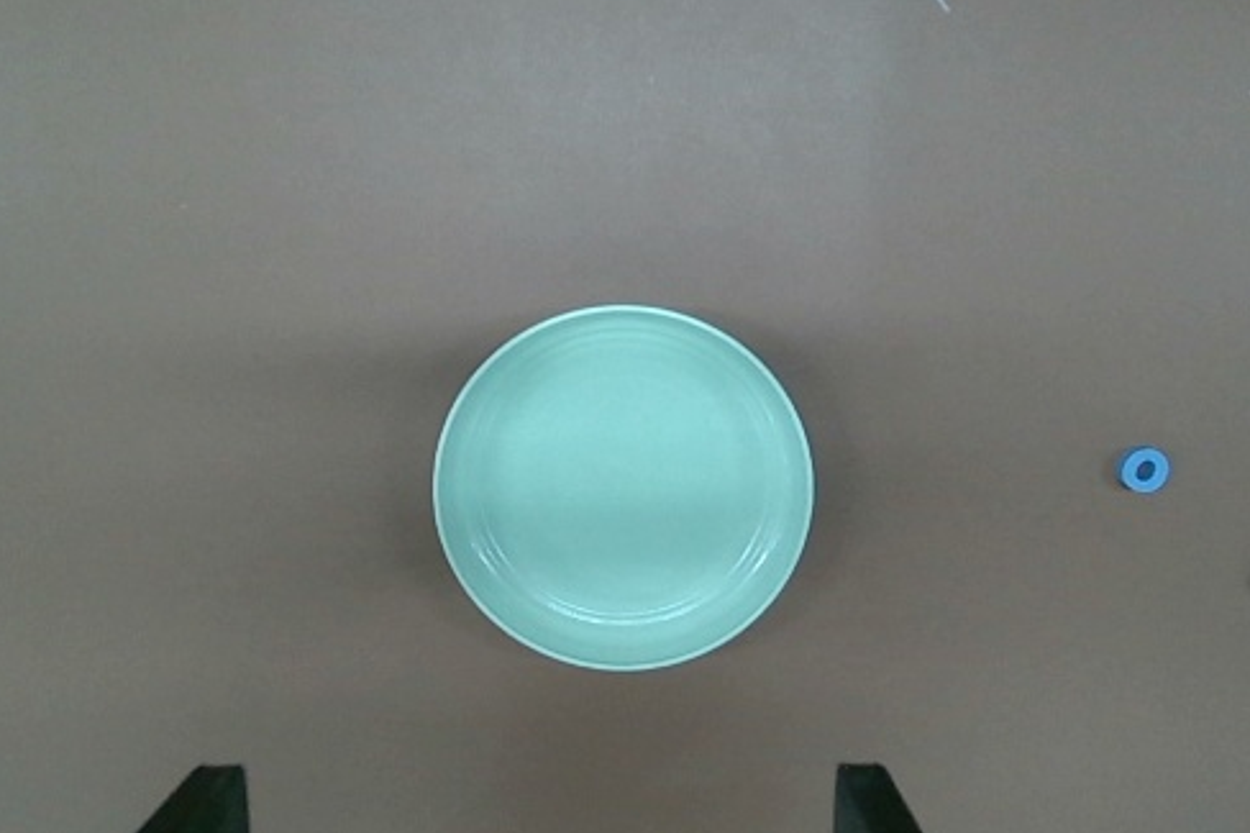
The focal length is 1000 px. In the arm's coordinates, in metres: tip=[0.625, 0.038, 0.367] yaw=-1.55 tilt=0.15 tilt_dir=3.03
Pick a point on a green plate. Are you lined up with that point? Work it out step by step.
Green plate: at (626, 488)
Spot straight below the gripper: (601, 364)
Offset right in the picture: about 0.012 m
Offset up in the picture: about -0.067 m
Picture right, in the arm's axes = (cos(yaw), sin(yaw)) = (cos(-1.55), sin(-1.55)) = (0.021, -1.000)
Picture up, in the arm's axes = (-sin(yaw), cos(yaw)) = (1.000, 0.021)
Move = offset right * picture right + offset up * picture up = 0.012 * (0.021, -1.000) + (-0.067) * (1.000, 0.021) = (-0.067, -0.013) m
Target = tip + move = (0.625, 0.038) + (-0.067, -0.013) = (0.558, 0.025) m
Distance to move = sqrt((-0.067)^2 + (-0.013)^2) = 0.068 m
Lined up (within 0.02 m)? 0.068 >= 0.02, so no
